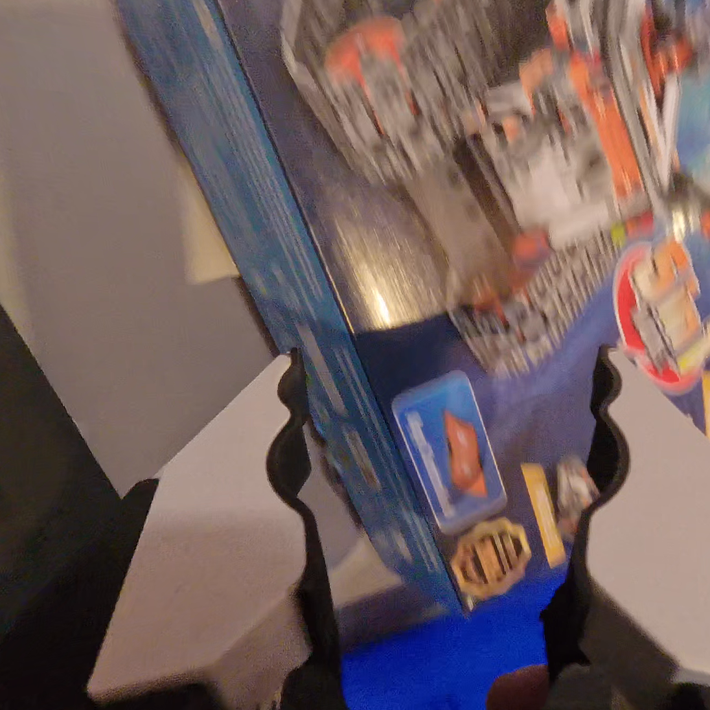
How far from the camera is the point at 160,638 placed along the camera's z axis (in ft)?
0.22

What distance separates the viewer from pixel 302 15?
139mm

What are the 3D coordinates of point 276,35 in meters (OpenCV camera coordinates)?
(-0.015, -0.075, 0.139)

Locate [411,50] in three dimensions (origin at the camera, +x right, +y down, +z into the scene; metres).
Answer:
(0.018, -0.079, 0.144)

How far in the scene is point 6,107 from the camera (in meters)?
0.19

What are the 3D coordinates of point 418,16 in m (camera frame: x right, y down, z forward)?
(0.020, -0.087, 0.143)

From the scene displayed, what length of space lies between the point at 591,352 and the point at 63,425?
184 mm

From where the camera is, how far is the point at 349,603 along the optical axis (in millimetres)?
246

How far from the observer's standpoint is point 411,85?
5.75 inches

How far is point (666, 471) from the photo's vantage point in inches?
3.14

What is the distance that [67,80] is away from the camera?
0.19 meters

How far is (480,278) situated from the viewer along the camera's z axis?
0.16 m

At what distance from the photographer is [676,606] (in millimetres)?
58
